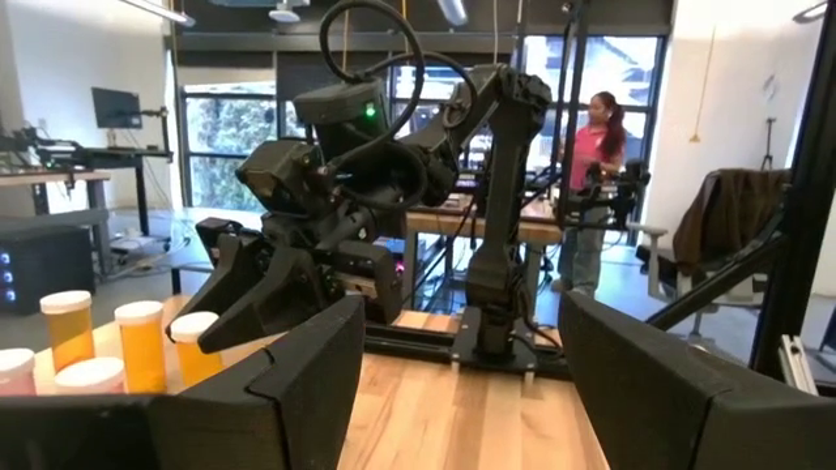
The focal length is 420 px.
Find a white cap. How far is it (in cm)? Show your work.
Pixel: (192, 324)
Edges: (170, 327), (208, 327)
Size in pixels = 208 − 170 = 38 px
Real size ≈ 2.4 cm
Depth = focal length × real size / size in pixels = 420 × 2.4 / 38 = 26.5 cm
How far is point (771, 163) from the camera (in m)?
3.668
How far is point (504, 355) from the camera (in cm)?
63.6
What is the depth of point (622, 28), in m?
4.152
